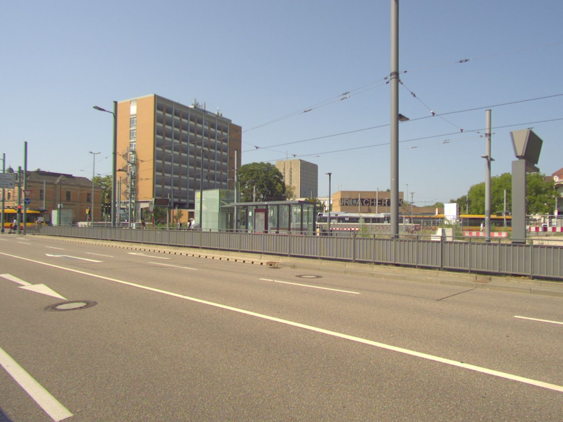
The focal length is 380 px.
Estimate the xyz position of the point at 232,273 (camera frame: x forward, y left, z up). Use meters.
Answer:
(11.40, 1.46, -1.80)

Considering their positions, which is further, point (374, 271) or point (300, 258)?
point (300, 258)

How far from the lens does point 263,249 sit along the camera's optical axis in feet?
50.0

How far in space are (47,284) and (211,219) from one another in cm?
2717

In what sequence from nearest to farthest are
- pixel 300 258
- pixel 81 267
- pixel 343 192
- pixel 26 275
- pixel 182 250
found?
1. pixel 26 275
2. pixel 81 267
3. pixel 300 258
4. pixel 182 250
5. pixel 343 192

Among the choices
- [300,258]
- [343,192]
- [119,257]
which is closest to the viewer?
[300,258]

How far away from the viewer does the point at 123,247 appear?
22428 millimetres

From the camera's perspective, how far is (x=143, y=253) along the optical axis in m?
19.7

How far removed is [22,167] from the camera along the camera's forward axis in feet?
127

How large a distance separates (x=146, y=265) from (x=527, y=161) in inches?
461

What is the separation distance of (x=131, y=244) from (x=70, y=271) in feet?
39.3

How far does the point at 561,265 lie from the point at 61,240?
3188cm

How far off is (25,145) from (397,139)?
132ft

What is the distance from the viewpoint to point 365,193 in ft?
250

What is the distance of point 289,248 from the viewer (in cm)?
1424

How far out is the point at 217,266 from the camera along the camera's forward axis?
1347cm

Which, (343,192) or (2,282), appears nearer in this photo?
(2,282)

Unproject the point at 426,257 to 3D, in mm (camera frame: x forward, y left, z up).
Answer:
(10681, -4073, -1270)

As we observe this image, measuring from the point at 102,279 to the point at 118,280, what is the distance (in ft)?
1.16

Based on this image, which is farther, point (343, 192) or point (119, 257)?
point (343, 192)

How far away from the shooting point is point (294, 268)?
1319cm

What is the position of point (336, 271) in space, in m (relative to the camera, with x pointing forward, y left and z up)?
(12.02, -1.74, -1.86)

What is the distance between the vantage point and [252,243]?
15.6 meters
